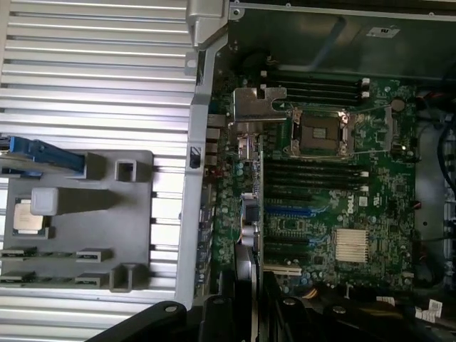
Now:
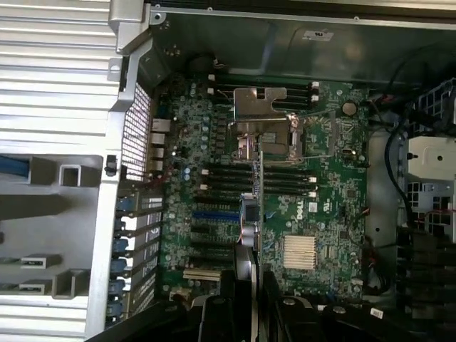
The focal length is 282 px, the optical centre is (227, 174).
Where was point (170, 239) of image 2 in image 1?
[223, 233]
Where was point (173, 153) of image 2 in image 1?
[226, 148]
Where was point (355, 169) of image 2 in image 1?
[403, 165]
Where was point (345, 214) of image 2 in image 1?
[394, 208]
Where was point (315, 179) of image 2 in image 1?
[367, 174]
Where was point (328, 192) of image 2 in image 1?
[377, 187]
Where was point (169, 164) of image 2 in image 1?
[221, 159]
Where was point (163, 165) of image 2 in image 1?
[217, 160]
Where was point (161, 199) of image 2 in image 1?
[216, 193]
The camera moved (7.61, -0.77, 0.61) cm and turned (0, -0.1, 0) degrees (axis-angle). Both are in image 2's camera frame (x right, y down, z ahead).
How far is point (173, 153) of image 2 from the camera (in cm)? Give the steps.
Match in image 1: (226, 148)
Lens distortion: small
Corrected for the turn = (226, 148) rotated by (0, 0.1, 0) degrees = (226, 148)
Parallax in x = 226 - 173 = 53 px
Pixels from centre = 226 - 227 = -1 px
Depth = (focal length * move right - pixels from centre * move ahead) / parallax = (282 * 7.61 - (-1) * 0.61) / 53 = (2146.02 - (-0.61)) / 53 = 2146.63 / 53 = 40.5 cm
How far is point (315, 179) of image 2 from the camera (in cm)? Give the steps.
Match in image 1: (367, 174)
Lens distortion: small
Corrected for the turn = (367, 174) rotated by (0, 0.1, 0) degrees = (368, 174)
Parallax in x = 368 - 315 = 53 px
Pixels from centre = 368 - 227 = 141 px
Depth = (focal length * move right - pixels from centre * move ahead) / parallax = (282 * 7.61 - 141 * 0.61) / 53 = (2146.02 - 86.01) / 53 = 2060.01 / 53 = 38.9 cm
